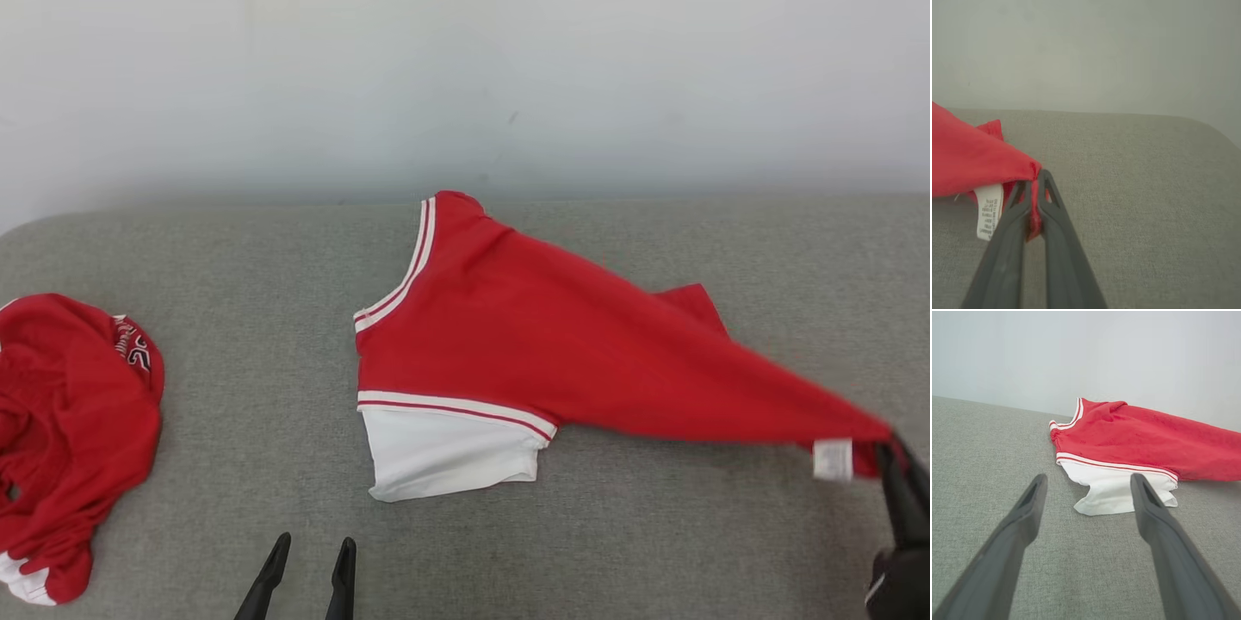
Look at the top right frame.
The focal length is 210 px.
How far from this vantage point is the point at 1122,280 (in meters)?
0.174

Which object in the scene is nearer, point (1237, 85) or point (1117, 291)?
point (1117, 291)

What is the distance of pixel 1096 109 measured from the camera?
0.566 meters

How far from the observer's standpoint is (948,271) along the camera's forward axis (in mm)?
147

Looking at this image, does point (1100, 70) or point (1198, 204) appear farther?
point (1100, 70)

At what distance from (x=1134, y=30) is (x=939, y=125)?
0.438m

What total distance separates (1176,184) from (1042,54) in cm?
38.0

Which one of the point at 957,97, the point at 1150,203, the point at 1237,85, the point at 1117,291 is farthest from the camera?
the point at 1237,85

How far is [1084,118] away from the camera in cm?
37.4

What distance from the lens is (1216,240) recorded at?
22.3cm

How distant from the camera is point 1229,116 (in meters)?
0.620

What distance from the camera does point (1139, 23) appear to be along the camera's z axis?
0.452 metres

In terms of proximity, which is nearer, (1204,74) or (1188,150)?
(1188,150)

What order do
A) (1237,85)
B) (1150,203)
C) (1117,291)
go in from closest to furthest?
(1117,291) < (1150,203) < (1237,85)

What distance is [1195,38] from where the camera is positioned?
0.485 m

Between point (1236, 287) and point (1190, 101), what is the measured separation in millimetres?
474

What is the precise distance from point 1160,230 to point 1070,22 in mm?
419

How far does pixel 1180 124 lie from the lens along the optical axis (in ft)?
1.369

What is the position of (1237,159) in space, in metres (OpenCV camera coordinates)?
(0.220, 0.007, 0.355)

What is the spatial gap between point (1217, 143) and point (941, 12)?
1.907ft

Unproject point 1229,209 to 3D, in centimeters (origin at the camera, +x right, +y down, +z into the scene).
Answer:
(15.3, 6.0, 26.0)

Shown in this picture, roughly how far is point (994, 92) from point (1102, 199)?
42.2cm

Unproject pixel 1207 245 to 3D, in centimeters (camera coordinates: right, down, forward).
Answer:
(10.9, 8.4, 21.6)
